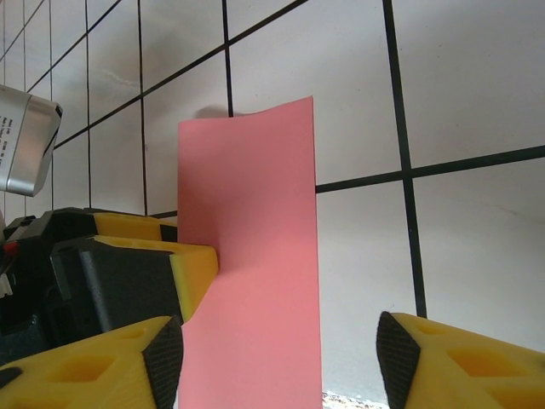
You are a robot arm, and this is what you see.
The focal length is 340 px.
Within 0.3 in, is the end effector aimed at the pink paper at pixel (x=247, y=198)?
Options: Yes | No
No
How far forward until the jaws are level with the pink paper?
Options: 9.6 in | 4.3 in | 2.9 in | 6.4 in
4.3 in
